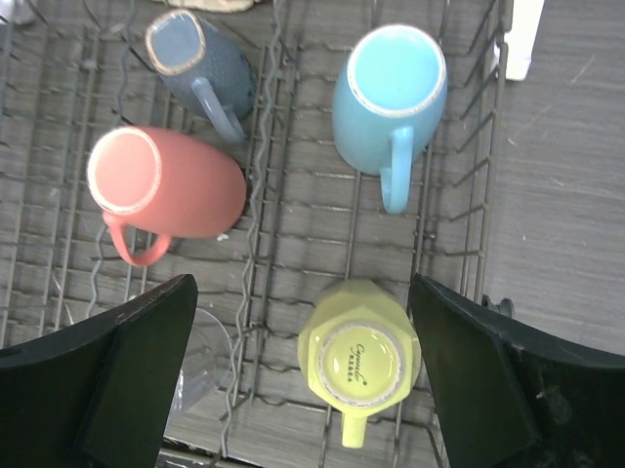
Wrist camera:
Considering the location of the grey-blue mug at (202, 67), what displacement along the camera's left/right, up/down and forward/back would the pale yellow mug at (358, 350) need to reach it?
left by 10.2 cm, up by 18.3 cm, forward by 5.6 cm
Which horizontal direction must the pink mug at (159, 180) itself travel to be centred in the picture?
right
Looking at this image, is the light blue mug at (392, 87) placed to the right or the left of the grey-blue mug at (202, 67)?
right
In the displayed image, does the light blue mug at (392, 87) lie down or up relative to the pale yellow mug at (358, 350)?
up
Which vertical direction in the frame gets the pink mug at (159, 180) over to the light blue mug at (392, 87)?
up
